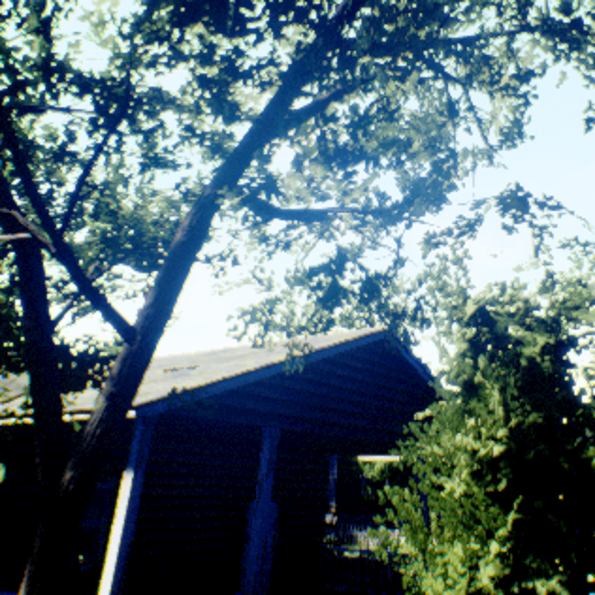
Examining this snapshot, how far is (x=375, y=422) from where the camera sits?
13328 millimetres

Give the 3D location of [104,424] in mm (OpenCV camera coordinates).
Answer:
(-1037, 674, 3821)

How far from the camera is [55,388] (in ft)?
13.1

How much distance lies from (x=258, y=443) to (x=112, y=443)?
12.1 m

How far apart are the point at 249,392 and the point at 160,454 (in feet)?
18.1

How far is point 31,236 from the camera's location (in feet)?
11.5

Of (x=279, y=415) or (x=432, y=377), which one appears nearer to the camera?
(x=279, y=415)

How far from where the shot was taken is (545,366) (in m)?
7.16

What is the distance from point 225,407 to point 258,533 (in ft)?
6.93

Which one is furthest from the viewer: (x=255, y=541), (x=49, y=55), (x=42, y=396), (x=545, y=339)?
(x=255, y=541)

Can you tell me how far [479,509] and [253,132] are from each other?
5.60m

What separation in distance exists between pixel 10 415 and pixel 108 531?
10576 millimetres

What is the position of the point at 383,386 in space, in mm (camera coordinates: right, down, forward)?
(1989, 1906, 13687)

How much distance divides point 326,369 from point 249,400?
6.80ft

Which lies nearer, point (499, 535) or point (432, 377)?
point (499, 535)

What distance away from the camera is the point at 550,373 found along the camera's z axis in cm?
774

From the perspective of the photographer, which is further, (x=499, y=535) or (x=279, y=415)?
(x=279, y=415)

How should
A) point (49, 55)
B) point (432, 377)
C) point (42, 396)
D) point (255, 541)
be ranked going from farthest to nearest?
point (432, 377), point (255, 541), point (49, 55), point (42, 396)

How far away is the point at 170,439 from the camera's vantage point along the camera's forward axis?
51.0ft

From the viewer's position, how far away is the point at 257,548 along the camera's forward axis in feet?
35.0

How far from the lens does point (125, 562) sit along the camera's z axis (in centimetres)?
902

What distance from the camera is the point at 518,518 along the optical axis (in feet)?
22.8

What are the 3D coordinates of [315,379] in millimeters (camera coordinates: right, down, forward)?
(445, 1491, 12082)
